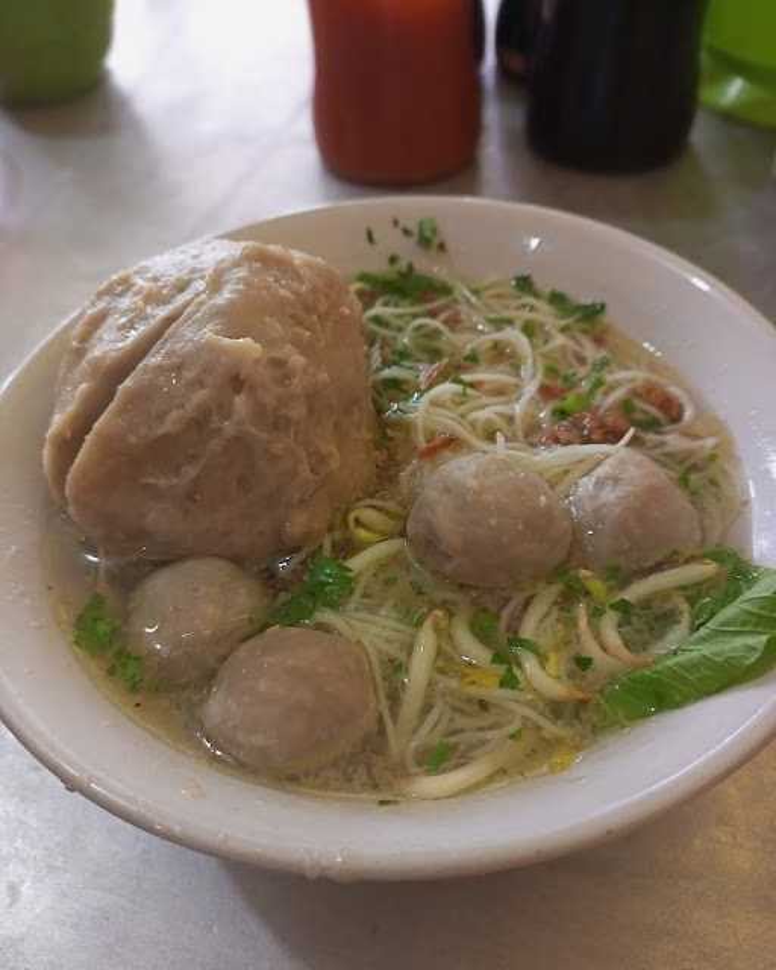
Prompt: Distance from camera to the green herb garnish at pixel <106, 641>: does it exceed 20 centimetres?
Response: yes

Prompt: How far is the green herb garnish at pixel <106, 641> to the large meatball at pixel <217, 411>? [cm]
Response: About 5.8 centimetres, straight-line.

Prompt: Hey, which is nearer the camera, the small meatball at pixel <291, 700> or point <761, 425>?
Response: The closer one is the small meatball at pixel <291, 700>.

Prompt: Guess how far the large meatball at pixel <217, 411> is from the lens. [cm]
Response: Close to 31.5 centimetres.

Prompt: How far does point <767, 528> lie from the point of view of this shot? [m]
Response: Depth: 0.333 metres.

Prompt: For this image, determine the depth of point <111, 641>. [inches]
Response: About 12.7 inches.

